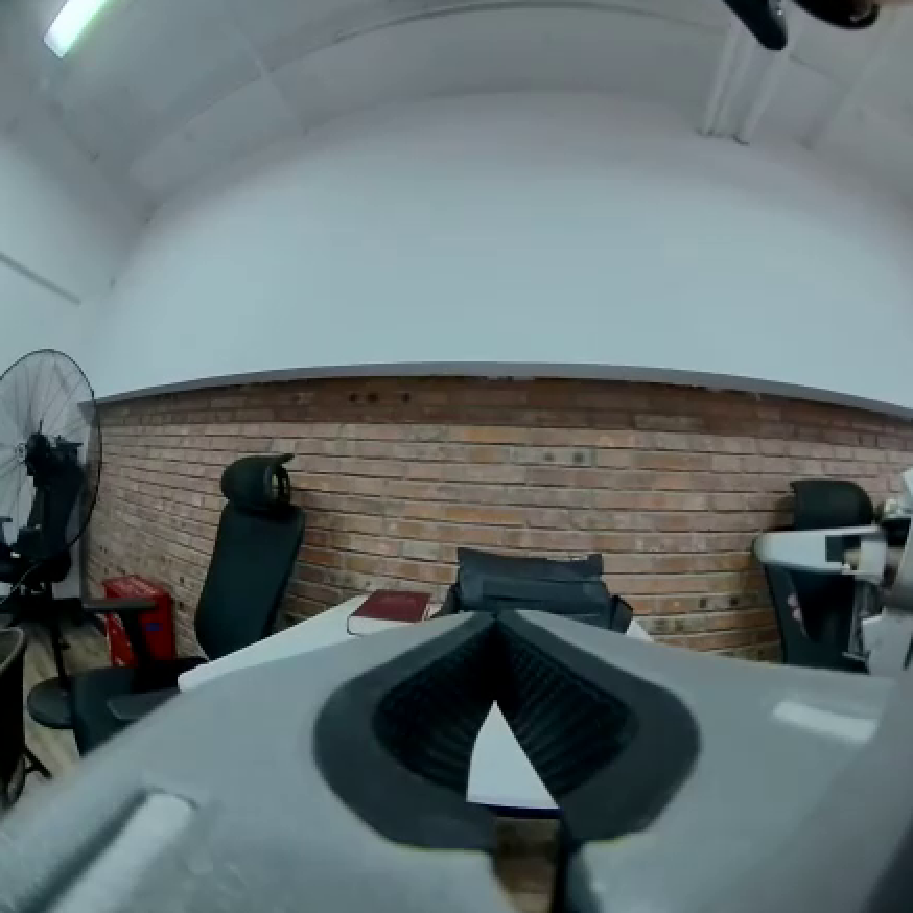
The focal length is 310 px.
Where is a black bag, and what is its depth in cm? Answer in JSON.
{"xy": [529, 586], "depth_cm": 58.5}
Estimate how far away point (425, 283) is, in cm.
85.7
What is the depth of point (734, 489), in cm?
81.8
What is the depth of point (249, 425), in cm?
101.2
